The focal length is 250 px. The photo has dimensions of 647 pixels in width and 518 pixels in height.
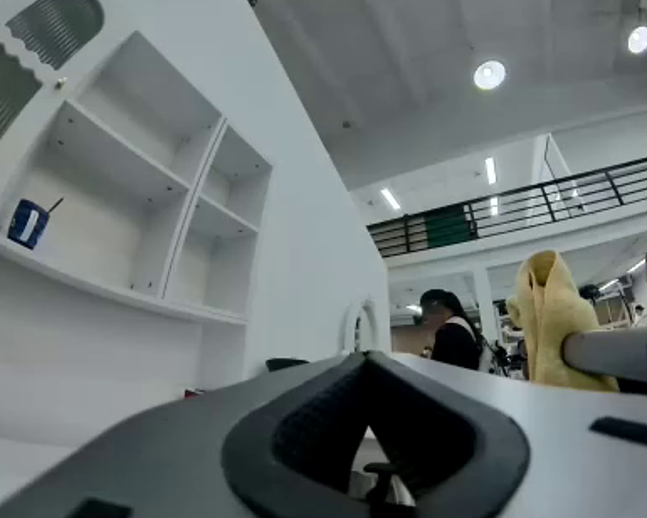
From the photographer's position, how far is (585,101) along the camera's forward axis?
8.134ft

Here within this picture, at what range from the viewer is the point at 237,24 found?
1.201m

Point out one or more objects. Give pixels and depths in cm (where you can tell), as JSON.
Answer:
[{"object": "cloth", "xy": [543, 313], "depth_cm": 14.2}, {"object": "shelf", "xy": [105, 274]}, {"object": "cup", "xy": [29, 222]}]

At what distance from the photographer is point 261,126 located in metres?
1.342

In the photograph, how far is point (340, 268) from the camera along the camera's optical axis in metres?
1.883

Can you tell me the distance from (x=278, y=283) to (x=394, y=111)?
4333 millimetres

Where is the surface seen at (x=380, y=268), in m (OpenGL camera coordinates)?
(0.604, -0.106, -2.659)

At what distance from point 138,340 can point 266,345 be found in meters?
0.550

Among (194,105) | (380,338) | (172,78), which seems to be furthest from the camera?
(380,338)

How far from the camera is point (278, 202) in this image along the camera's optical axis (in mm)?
1406

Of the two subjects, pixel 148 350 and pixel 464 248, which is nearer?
pixel 148 350

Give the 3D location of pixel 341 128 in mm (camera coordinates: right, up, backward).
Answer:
(326, 2616, -4666)

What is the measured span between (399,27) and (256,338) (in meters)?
4.261

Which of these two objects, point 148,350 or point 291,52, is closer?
point 148,350

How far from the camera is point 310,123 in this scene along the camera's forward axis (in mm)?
1894

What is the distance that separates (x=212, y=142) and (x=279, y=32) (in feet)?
12.357

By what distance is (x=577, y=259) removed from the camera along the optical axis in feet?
10.018

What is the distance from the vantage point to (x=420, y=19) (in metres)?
2.515
